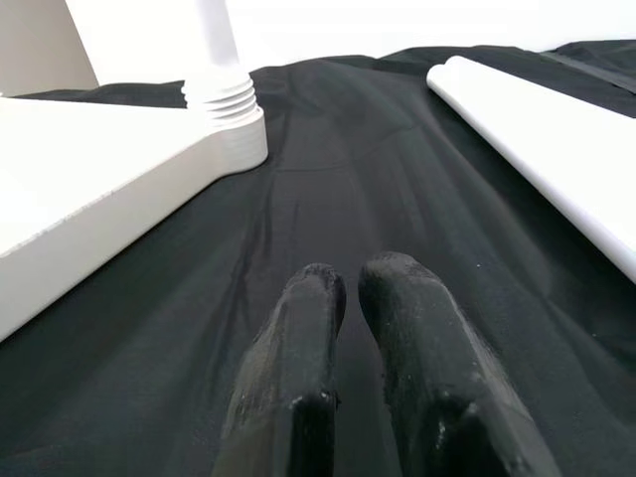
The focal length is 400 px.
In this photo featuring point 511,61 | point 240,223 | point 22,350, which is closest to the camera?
point 22,350

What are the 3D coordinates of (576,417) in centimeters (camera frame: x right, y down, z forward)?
(7.6, 5.4, 11.5)

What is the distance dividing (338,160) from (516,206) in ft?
0.377

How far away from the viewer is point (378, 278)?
85 mm

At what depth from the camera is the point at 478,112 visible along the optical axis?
27.5 cm

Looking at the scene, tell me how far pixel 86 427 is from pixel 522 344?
0.491ft

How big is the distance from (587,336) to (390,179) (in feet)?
0.436

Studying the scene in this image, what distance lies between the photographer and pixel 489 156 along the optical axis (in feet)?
0.849

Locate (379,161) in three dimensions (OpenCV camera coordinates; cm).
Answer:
(4.1, -4.8, 26.0)

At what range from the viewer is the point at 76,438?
12.7 centimetres

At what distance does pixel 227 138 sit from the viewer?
25.5cm

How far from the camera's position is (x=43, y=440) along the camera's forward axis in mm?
127

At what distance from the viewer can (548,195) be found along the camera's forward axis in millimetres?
193

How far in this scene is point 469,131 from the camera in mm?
292

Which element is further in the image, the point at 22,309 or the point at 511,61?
the point at 511,61

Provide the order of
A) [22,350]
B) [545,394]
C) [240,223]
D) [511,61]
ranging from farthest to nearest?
[511,61]
[240,223]
[22,350]
[545,394]

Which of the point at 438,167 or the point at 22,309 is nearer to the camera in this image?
the point at 22,309

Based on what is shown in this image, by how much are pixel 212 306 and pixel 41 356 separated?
69 mm

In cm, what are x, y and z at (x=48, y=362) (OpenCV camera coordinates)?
(-10.5, 5.0, 15.5)

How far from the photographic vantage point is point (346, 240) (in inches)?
7.74

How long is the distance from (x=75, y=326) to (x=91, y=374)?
0.033 metres

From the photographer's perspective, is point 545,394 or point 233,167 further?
point 233,167

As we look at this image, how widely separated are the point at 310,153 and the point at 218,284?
13.4 cm
